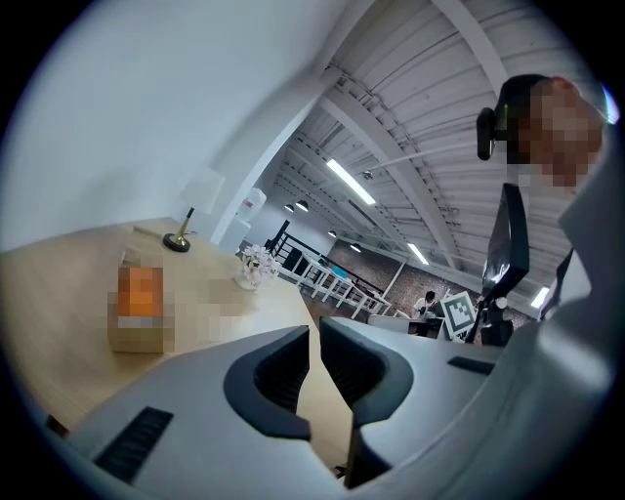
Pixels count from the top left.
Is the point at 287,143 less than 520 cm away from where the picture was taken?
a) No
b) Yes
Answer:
b
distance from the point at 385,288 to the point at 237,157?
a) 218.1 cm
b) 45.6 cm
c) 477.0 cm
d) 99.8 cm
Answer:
c
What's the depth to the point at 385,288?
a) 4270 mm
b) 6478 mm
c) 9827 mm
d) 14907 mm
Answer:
a
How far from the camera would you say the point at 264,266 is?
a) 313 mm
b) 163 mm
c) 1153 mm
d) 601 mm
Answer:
d
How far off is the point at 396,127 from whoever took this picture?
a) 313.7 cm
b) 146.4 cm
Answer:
b
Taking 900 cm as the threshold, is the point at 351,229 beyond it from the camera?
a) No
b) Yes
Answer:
a
